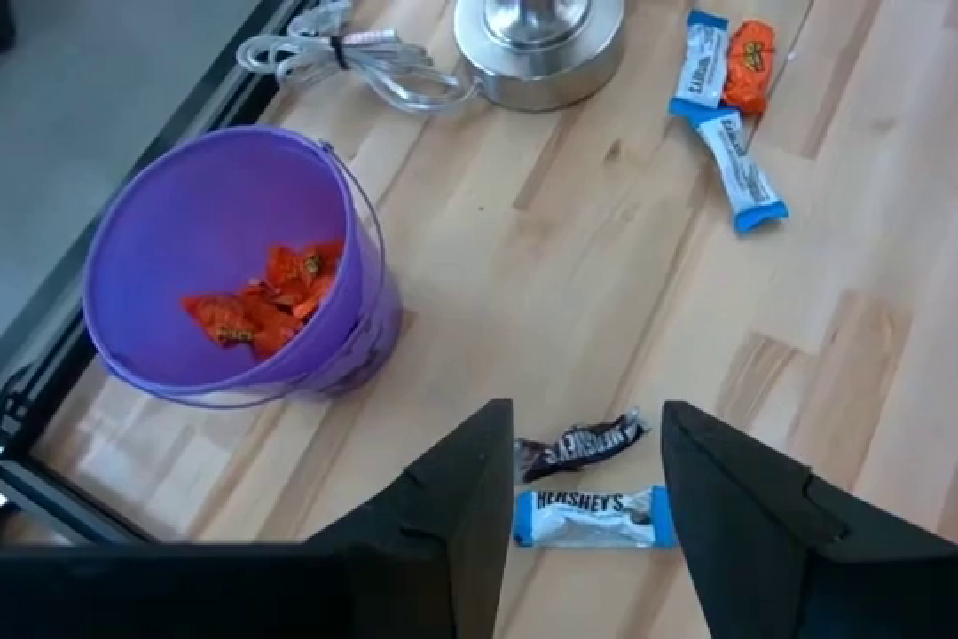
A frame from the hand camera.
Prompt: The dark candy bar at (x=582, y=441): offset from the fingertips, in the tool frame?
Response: right by 15mm, then down by 120mm, then forward by 191mm

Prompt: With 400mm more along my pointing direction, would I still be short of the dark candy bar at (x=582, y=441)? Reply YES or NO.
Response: NO

